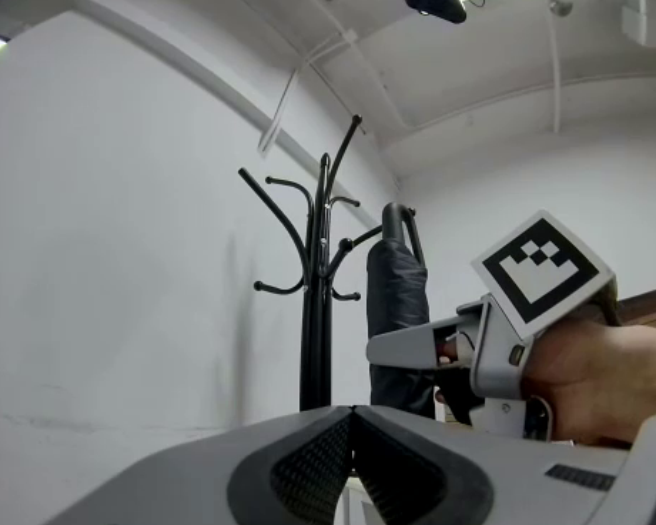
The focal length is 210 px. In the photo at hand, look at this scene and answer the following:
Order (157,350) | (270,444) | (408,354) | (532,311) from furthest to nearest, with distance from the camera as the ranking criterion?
(157,350)
(408,354)
(532,311)
(270,444)

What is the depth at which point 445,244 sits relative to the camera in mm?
1778

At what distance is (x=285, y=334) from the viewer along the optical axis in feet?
2.34

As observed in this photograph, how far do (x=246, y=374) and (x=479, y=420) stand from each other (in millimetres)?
607

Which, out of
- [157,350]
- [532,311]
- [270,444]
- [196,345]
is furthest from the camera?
[196,345]

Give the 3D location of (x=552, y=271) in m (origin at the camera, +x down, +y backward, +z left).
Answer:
(0.000, -0.083, -0.123)

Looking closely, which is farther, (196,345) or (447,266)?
(447,266)

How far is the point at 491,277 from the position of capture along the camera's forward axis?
0.11 metres

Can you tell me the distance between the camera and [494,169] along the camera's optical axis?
175.8cm

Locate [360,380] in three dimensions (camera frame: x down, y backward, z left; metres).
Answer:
(0.571, -0.936, -0.149)

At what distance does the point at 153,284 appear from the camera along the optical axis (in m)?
0.45

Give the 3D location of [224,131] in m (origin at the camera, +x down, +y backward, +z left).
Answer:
(-0.520, -0.774, 0.411)

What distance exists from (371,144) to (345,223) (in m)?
1.26

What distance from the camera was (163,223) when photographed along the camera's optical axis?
51.5 cm

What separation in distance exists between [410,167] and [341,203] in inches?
59.24

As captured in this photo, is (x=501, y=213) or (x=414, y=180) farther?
(x=414, y=180)

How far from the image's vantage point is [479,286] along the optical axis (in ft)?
4.76

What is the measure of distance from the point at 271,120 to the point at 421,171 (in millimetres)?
1967

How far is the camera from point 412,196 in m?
2.25

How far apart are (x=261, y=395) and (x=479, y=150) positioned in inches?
112.12

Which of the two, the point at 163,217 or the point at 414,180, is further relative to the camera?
the point at 414,180

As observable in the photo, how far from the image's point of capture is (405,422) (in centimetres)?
7.2

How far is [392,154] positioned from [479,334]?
8.353ft
